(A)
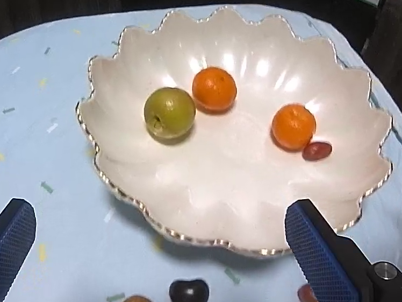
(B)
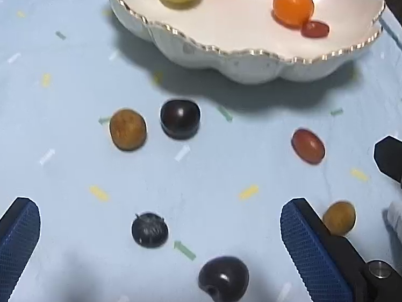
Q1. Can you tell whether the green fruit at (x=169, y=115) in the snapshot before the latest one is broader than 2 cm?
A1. Yes

